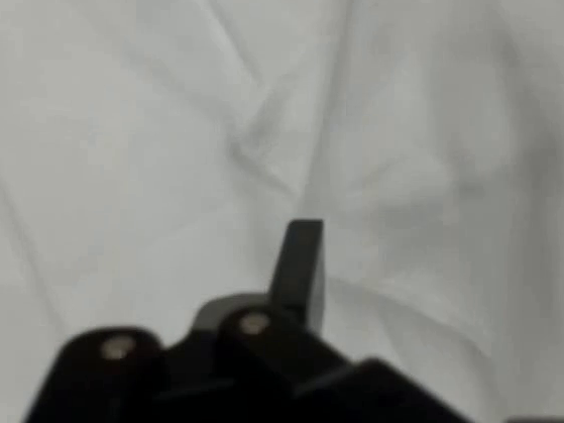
From the camera, how far is point (191, 204) (m)? A rough figure will do. Tell me briefly. -> 0.30 m from the camera.
Order point (513, 175) and point (192, 317) by distance to the camera: which is closest? Answer in a sentence. -> The nearer one is point (513, 175).
In this picture, how far from the camera is point (498, 255) (m)? A rough figure will do. Tell me briefly. -> Roughly 0.21 m.
Find the depth of point (49, 64). Answer in m. A rough figure will do. Tell me briefly. -> Approximately 0.30 m.
What distance is there between point (94, 124) and point (192, 317) (m)? A rough figure will do. Tell me briefly. -> Best guess: 0.08 m.
Please determine how far apart point (513, 175) and point (49, 64) are. Answer in m. A rough figure will do. Tell me briefly. -> Close to 0.18 m.
Which has the larger distance to the camera, point (94, 124) or point (471, 218)? Answer in a sentence. -> It's point (94, 124).
